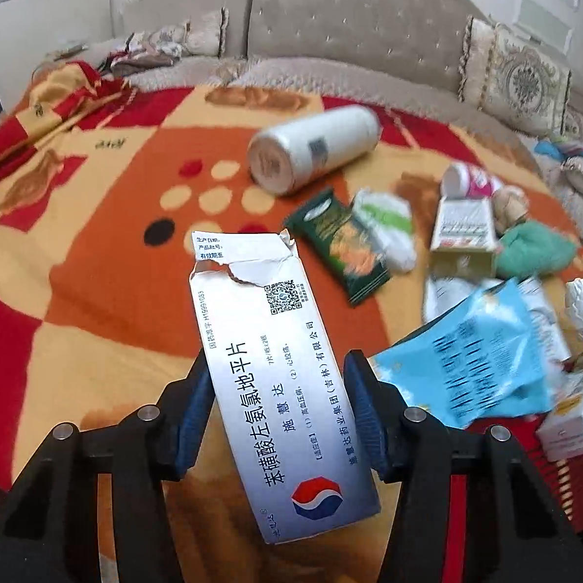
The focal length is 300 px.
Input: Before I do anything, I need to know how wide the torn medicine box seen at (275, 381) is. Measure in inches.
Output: 1.7 inches
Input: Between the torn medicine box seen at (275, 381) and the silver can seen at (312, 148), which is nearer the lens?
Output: the torn medicine box
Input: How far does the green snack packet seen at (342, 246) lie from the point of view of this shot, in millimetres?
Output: 211 millimetres
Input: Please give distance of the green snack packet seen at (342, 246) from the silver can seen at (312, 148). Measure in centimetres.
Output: 10.0 centimetres
